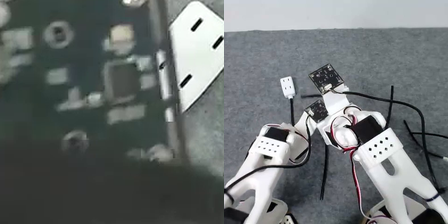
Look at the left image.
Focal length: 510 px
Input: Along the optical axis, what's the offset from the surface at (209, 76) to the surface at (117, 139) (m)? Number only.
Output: -0.152
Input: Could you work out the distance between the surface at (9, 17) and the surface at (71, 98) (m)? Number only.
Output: 0.018
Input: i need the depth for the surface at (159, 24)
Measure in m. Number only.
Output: 0.091
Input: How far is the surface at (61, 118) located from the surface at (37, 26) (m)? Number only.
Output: 0.017
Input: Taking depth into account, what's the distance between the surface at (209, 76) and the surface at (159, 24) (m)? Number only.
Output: 0.159
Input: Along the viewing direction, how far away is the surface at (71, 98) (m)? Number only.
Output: 0.092
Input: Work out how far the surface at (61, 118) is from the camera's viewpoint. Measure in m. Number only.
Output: 0.092
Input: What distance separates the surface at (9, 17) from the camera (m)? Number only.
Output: 0.089
